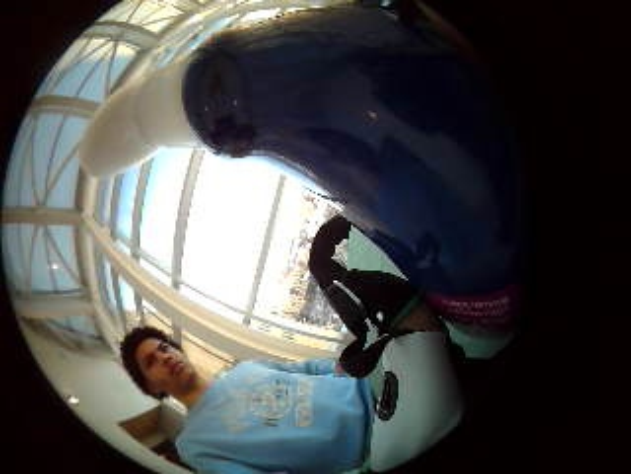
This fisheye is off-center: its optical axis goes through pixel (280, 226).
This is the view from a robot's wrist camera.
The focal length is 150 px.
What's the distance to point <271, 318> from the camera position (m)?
Its depth is about 1.72 metres.
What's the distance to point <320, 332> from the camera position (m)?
Its depth is about 1.64 metres.
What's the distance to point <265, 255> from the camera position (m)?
Its depth is about 1.65 metres.
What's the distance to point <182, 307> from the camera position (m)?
Its depth is about 1.40 metres.
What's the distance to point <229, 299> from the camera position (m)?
Its depth is about 1.83 metres.
